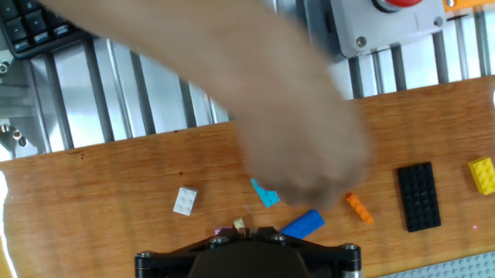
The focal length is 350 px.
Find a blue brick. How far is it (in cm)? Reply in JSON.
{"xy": [306, 224], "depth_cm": 33.3}
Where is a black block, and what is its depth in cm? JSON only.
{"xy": [416, 181], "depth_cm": 33.2}
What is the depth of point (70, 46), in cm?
33.0
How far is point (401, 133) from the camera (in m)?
0.333
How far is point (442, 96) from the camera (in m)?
0.329
